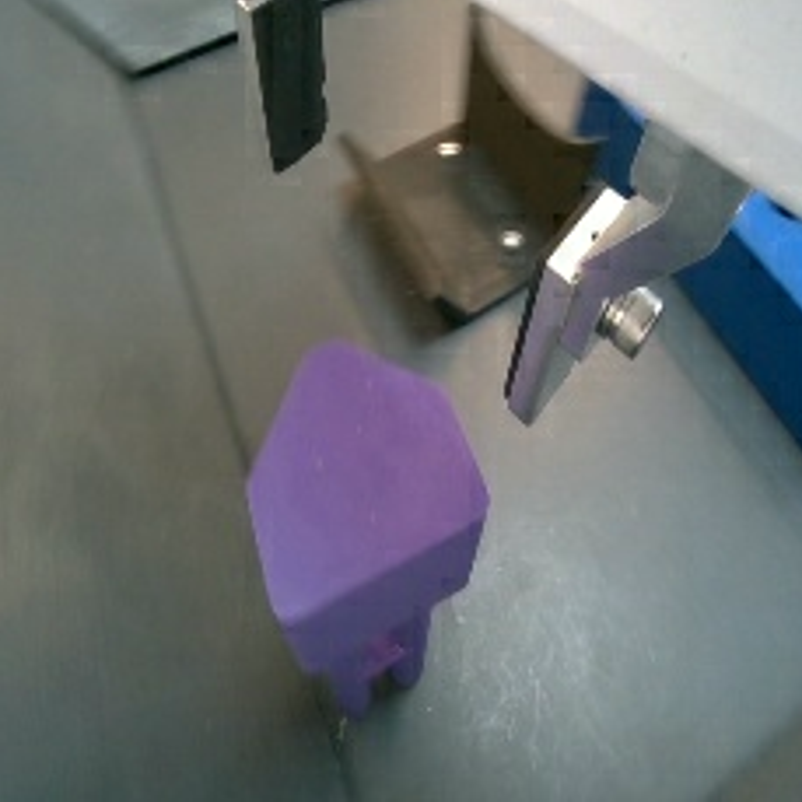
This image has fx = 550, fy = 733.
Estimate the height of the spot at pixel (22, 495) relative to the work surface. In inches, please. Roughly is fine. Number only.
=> 3
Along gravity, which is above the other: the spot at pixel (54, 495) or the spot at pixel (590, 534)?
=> spot at pixel (54, 495)
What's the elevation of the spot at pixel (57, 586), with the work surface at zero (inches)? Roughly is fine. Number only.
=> 3
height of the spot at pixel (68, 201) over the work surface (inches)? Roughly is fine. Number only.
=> 2
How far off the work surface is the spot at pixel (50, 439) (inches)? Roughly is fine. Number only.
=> 3
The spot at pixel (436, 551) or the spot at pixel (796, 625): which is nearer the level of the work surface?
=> spot at pixel (796, 625)
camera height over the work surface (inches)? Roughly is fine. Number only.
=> 11
